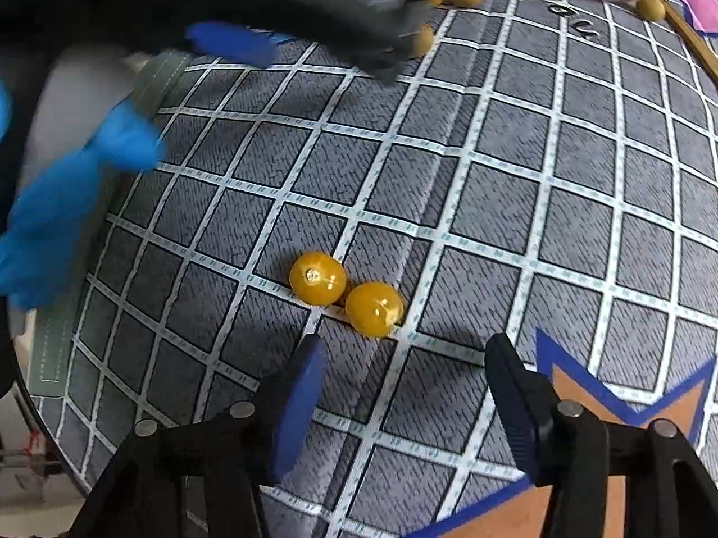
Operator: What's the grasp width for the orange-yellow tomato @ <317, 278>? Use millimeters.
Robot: Around 21 millimeters across.
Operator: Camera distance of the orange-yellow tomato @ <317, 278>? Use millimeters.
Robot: 125 millimeters, roughly.
